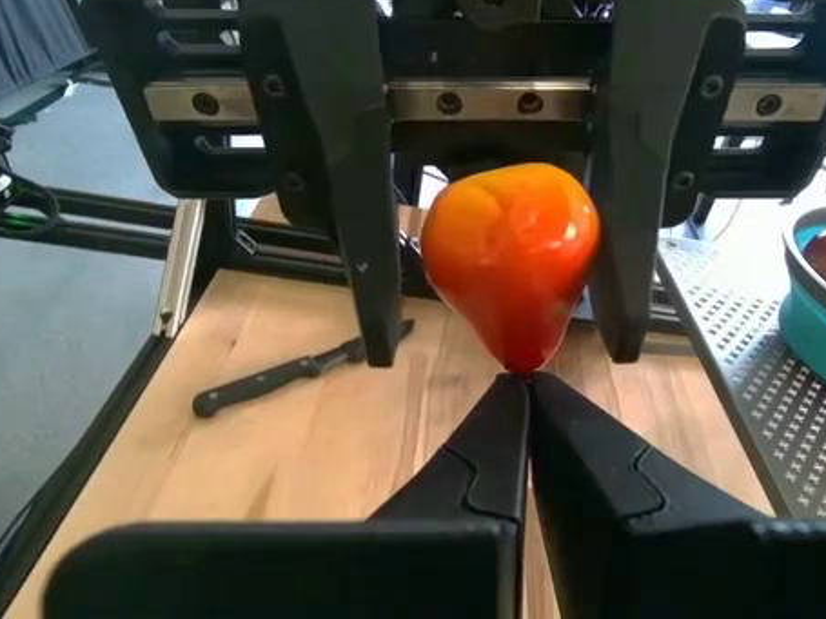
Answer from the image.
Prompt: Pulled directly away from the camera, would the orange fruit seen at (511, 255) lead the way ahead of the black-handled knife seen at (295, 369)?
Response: no

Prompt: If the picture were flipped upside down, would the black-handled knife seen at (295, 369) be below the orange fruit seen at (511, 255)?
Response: no

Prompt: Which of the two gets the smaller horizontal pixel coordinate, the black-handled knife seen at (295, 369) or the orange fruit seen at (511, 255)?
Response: the black-handled knife

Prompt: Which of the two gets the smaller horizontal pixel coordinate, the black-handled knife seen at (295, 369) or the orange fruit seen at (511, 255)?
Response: the black-handled knife

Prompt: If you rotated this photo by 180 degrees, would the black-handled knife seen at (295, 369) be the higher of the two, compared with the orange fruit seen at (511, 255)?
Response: yes

